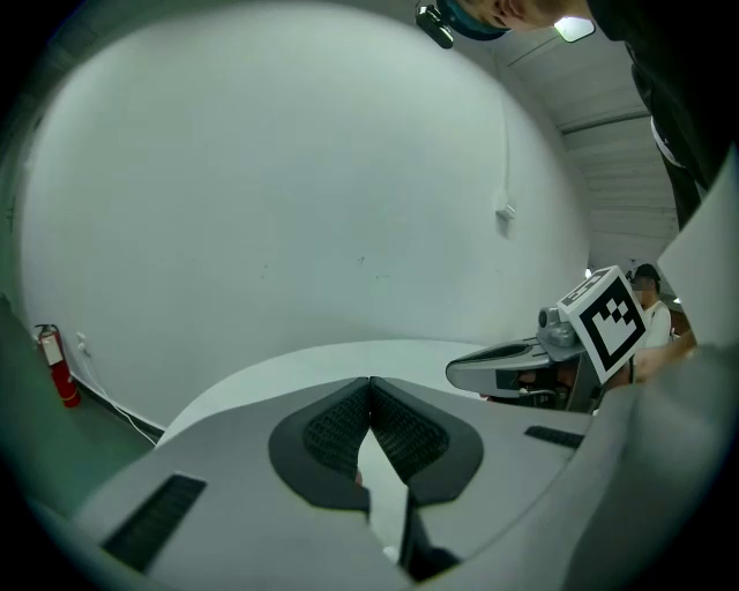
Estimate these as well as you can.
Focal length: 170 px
How much farther away does the spot at pixel (407, 172) sit than the spot at pixel (304, 178)? (Unit: millimetres) Use a full sentence.
The additional distance from the camera to the spot at pixel (407, 172), beyond the spot at pixel (304, 178), is 69 millimetres.
How much farther away does the spot at pixel (467, 233) sit than the spot at pixel (216, 351)? (Unit: millimetres) Use a full sentence.
The additional distance from the camera to the spot at pixel (467, 233), beyond the spot at pixel (216, 351), is 156 millimetres.
How much farther away does the spot at pixel (402, 241) sit than the spot at pixel (233, 267)? (Unit: millimetres) Use a full sentence.
The additional distance from the camera to the spot at pixel (402, 241), beyond the spot at pixel (233, 267), is 114 millimetres.
